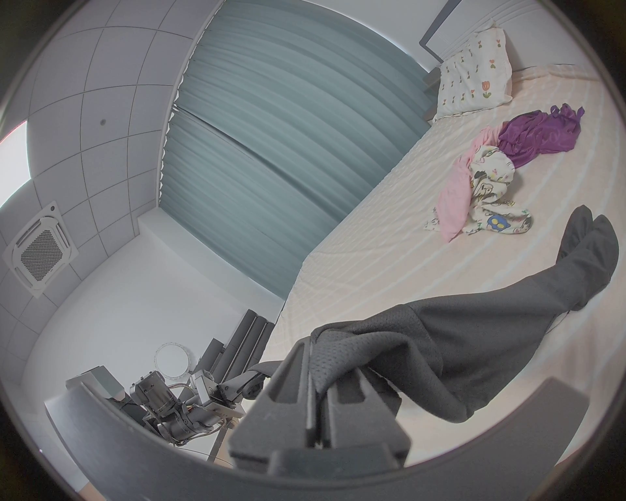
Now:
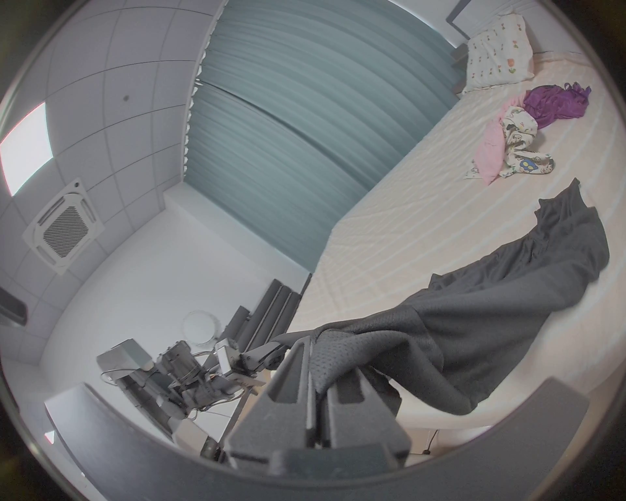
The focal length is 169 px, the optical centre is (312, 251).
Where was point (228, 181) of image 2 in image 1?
[202, 210]
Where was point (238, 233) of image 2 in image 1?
[212, 262]
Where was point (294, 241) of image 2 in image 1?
[268, 271]
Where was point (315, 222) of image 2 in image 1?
[288, 253]
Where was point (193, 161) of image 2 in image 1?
[168, 187]
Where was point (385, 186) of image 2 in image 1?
[352, 222]
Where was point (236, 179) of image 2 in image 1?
[209, 208]
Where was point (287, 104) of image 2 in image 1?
[258, 135]
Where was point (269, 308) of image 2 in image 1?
[244, 340]
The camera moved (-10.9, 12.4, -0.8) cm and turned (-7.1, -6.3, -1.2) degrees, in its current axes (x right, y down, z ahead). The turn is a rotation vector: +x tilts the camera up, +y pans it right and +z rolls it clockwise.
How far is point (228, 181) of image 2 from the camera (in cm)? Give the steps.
In image 1: (202, 210)
Lens distortion: too large to triangulate
Estimated depth ≈ 220.8 cm
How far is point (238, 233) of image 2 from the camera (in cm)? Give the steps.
In image 1: (212, 262)
Lens distortion: too large to triangulate
Estimated depth ≈ 260.6 cm
